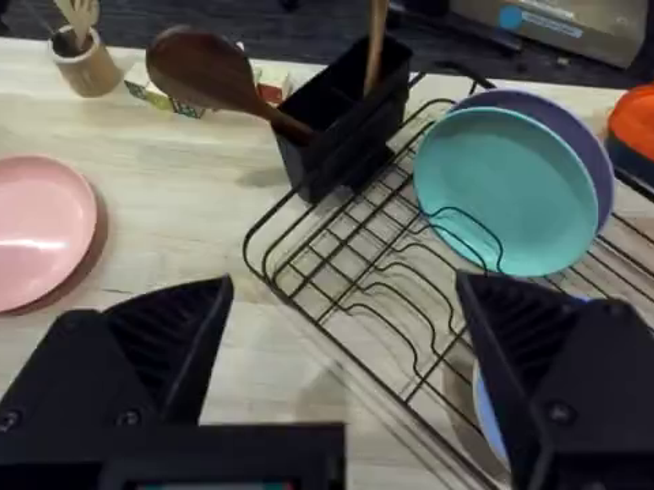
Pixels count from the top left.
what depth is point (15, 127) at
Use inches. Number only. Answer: 23.1
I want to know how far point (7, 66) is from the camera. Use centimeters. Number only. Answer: 62.2
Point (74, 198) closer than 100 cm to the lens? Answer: yes
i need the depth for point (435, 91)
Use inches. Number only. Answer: 24.1
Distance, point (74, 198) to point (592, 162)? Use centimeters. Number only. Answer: 51.4
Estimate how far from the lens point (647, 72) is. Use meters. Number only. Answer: 1.739
